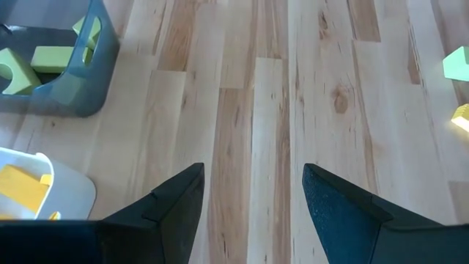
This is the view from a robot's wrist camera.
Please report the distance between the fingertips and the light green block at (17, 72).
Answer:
approx 0.302 meters
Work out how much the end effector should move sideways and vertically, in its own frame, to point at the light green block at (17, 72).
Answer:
0.249 meters to the left, 0.031 meters up
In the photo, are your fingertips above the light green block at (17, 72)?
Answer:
no
